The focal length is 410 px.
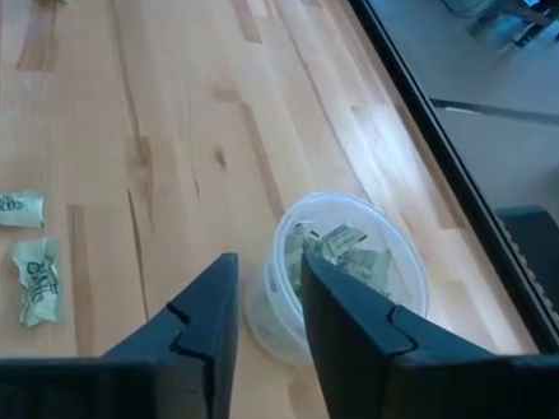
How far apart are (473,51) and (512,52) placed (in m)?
0.495

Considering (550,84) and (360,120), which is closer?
(360,120)

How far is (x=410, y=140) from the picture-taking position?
1.650ft

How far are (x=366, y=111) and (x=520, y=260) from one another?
22.5cm

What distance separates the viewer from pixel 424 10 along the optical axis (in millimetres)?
3052

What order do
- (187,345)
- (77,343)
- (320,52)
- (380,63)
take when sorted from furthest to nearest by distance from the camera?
(380,63) → (320,52) → (77,343) → (187,345)

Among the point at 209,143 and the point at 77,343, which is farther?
the point at 209,143

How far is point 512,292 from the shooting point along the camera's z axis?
1.425ft

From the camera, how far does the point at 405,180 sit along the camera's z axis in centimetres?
46.0

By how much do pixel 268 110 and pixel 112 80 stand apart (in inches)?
5.99

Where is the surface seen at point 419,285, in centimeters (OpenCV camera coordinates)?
(8.7, 4.8, 27.0)

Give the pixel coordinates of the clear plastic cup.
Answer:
(278,320)

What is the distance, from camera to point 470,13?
3282 millimetres

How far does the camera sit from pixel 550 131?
2.816m

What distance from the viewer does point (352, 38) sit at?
57.1 cm

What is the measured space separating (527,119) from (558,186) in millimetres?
552

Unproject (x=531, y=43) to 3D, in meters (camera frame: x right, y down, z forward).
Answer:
(2.038, -1.347, 3.539)

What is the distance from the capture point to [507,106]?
2762 mm
